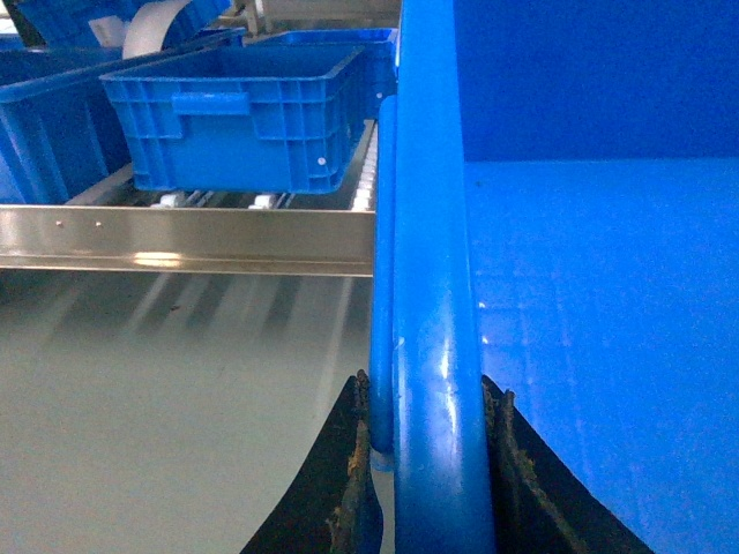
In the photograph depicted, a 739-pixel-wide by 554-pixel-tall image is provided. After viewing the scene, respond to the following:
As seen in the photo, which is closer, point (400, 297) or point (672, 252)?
point (400, 297)

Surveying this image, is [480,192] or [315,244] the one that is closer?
[480,192]

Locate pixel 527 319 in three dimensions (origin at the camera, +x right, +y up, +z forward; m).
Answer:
(0.078, -0.017, 0.249)

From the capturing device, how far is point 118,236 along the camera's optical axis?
620mm

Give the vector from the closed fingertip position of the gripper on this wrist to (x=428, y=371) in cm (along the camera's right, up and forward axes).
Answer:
(0.0, 0.8, -1.8)

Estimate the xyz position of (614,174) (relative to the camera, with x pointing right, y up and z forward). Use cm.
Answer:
(15.0, 7.3, 29.8)

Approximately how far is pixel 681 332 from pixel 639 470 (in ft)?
0.263

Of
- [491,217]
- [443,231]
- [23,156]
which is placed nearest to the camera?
[443,231]

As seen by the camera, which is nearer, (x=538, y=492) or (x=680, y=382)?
(x=538, y=492)

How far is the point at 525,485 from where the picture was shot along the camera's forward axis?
0.223ft

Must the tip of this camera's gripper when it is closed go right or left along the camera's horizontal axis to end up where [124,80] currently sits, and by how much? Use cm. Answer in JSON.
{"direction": "left", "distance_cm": 36.4}

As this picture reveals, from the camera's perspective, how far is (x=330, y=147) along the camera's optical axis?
689 millimetres

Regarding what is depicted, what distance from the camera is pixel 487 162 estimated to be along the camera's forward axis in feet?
1.013

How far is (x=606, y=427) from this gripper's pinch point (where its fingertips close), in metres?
0.159

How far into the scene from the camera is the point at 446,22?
0.445 ft

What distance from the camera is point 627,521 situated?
0.183 metres

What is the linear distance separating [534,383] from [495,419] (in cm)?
16.3

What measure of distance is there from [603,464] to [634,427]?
0.025m

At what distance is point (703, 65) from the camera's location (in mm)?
256

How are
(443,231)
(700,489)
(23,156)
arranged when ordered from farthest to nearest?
1. (23,156)
2. (700,489)
3. (443,231)

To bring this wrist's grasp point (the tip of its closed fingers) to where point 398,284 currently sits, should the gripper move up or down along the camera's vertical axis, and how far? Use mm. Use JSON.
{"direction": "up", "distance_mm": 23}

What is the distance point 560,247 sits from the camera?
27.2 cm

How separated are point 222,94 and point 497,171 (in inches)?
19.52

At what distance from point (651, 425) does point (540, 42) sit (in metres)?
0.205

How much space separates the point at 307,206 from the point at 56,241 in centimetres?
34.3

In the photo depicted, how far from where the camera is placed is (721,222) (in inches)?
11.04

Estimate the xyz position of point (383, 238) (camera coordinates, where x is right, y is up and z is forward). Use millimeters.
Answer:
(1, 10, 98)
